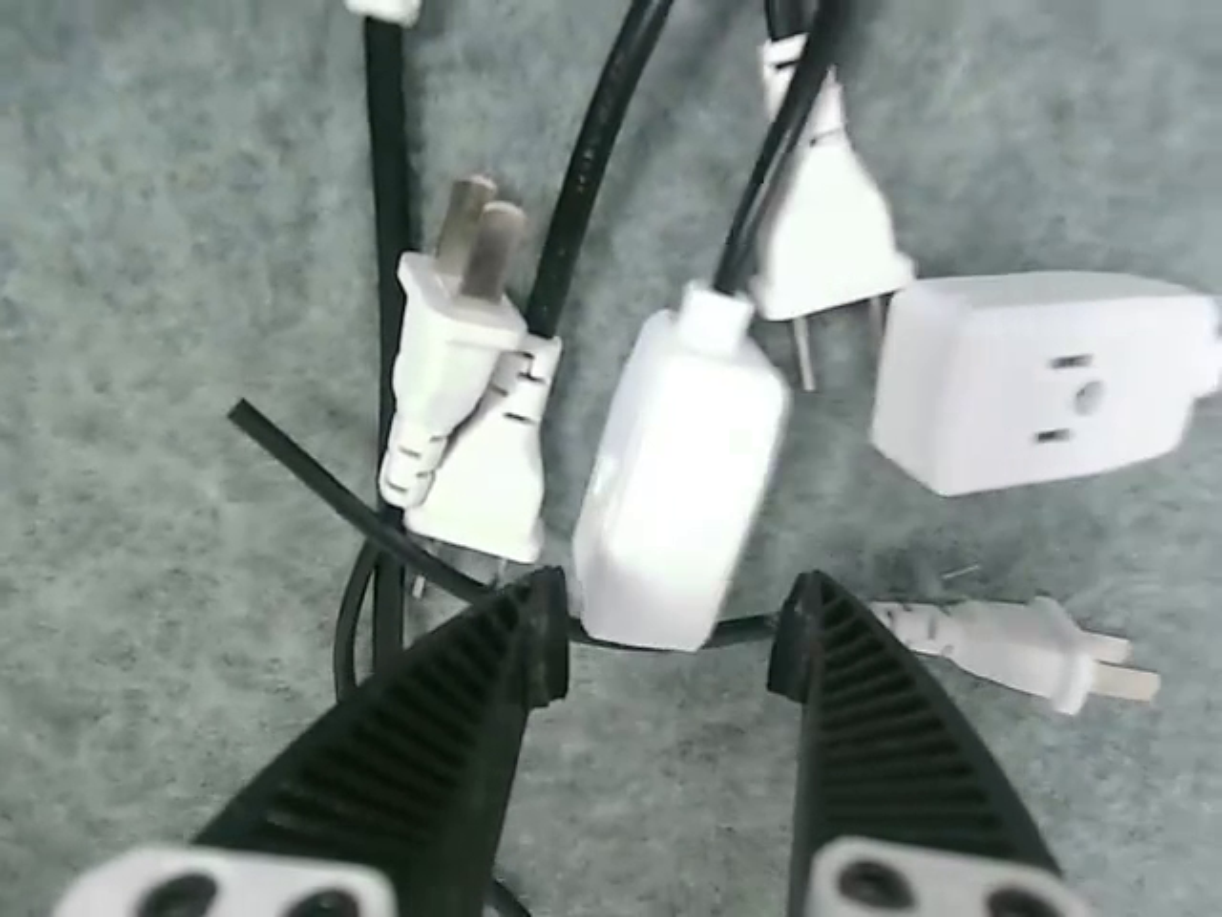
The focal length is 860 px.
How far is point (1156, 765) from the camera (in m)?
0.20
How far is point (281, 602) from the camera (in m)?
0.16
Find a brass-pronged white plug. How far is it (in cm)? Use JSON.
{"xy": [463, 392], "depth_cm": 13.2}
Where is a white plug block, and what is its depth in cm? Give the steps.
Position in the image: (678, 469)
Edge pixels: (631, 645), (733, 296)
Size in the image = sqrt((733 - 631)^2 + (645 - 296)^2) = 364 px
Real size: about 5.8 cm
Depth = focal length * real size / size in the image = 860 * 5.8 / 364 = 13.7 cm
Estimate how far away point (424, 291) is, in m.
0.13
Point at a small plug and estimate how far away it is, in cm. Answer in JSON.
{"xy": [1011, 652], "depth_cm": 17.3}
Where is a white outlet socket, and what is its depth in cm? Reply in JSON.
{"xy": [1032, 373], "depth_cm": 12.8}
